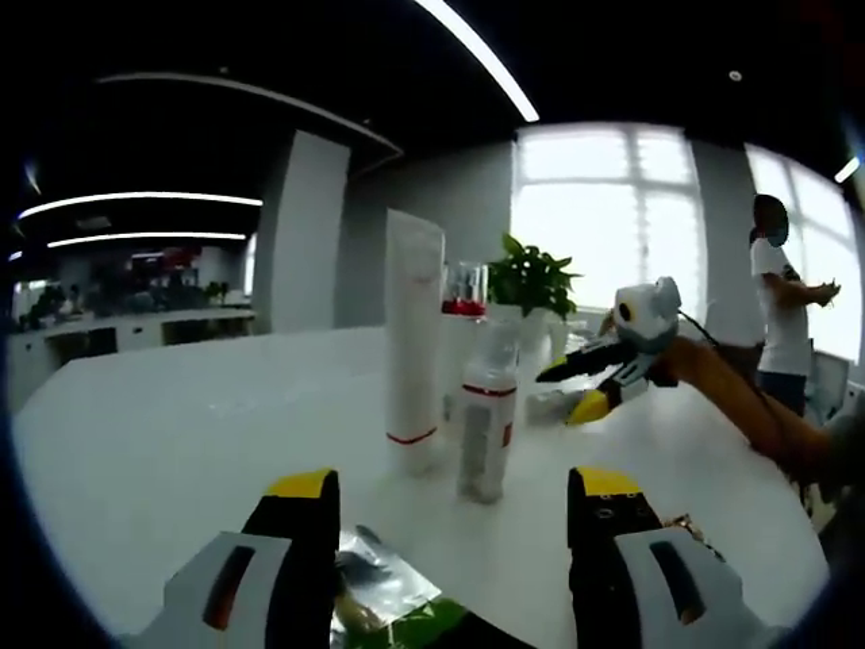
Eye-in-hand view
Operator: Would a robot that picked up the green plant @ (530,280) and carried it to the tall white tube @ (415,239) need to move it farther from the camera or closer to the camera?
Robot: Closer
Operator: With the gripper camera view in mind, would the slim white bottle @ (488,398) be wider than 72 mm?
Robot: Nope
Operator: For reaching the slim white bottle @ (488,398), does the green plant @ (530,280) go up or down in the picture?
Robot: Down
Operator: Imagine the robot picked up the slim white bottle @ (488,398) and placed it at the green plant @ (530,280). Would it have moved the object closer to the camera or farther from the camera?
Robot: Farther
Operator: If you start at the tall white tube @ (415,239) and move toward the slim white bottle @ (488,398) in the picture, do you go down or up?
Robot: Down
